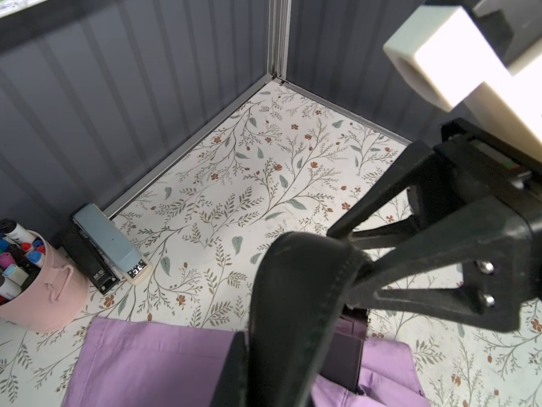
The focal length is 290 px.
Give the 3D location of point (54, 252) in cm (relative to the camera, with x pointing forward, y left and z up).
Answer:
(36.8, 28.0, -5.9)

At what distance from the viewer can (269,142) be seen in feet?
2.016

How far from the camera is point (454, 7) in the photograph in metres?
0.095

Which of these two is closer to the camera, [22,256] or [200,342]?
[22,256]

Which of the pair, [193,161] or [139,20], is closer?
[139,20]

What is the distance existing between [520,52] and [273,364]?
127 mm

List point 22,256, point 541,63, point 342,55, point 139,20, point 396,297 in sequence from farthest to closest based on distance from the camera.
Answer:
point 342,55, point 139,20, point 22,256, point 396,297, point 541,63

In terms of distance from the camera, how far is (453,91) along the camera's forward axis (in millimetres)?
105

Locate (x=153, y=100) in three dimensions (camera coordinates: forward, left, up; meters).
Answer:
(0.502, 0.212, 0.173)

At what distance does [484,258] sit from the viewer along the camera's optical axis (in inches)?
5.02

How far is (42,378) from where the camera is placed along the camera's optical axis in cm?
38.1

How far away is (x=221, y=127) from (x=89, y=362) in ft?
1.474

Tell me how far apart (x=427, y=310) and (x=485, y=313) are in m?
0.025

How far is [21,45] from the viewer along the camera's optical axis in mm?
312

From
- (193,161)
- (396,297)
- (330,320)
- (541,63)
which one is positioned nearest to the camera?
(330,320)

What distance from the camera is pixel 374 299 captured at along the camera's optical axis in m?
0.159

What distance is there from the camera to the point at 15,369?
0.385m

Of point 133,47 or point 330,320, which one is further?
point 133,47

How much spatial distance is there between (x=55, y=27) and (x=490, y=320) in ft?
1.578

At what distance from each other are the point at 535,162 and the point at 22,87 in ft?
1.571

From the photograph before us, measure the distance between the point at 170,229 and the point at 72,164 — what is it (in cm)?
17.7

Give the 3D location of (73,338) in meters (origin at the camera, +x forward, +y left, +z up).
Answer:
(0.405, 0.275, -0.175)

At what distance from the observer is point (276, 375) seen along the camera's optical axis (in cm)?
7.1
